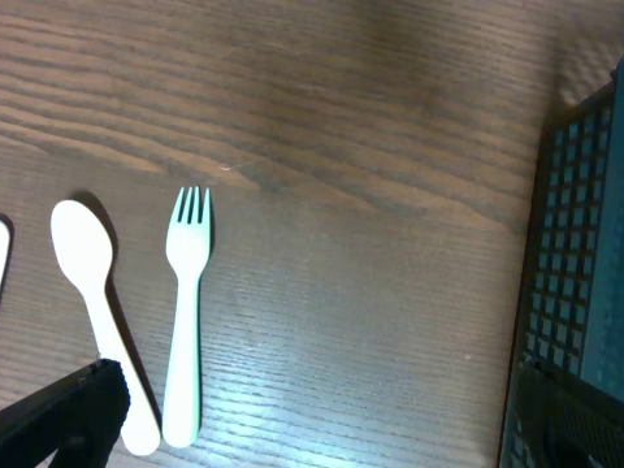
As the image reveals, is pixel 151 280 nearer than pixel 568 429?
No

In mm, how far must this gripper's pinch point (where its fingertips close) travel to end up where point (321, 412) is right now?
188

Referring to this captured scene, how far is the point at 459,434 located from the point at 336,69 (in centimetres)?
24.6

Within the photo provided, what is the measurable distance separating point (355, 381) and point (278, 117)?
0.569 feet

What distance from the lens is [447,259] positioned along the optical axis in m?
0.27

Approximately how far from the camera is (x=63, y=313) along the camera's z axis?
26.3 centimetres

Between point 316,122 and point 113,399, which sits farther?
point 316,122

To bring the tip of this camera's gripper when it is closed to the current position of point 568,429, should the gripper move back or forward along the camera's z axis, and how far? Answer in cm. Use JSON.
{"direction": "back", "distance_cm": 2.0}

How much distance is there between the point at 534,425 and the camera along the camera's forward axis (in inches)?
3.40

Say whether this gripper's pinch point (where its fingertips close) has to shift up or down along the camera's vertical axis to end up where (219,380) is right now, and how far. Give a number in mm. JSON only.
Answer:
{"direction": "down", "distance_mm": 58}

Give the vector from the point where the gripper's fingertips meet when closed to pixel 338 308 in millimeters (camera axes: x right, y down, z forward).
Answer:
(16, 13, 171)

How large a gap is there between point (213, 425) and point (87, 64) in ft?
0.79

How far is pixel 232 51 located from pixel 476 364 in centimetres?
25.3

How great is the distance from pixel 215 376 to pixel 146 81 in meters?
0.19

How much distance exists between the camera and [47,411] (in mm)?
71

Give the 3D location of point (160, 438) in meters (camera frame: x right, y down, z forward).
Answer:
(-0.094, 0.127, 0.262)

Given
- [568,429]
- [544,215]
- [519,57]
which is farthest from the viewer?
[519,57]

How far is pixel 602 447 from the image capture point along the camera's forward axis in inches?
2.59

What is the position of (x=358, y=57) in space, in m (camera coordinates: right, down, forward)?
(0.029, -0.112, 0.268)

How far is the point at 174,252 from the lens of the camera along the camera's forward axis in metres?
0.26

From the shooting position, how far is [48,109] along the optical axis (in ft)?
0.87

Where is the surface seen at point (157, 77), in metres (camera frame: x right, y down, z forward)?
(-0.097, -0.098, 0.266)

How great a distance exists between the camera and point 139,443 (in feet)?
0.85

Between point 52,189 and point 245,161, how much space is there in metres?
0.12

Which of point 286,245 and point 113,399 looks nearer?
point 113,399

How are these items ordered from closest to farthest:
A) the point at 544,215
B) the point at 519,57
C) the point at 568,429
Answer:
the point at 568,429 < the point at 544,215 < the point at 519,57

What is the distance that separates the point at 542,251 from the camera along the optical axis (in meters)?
0.25
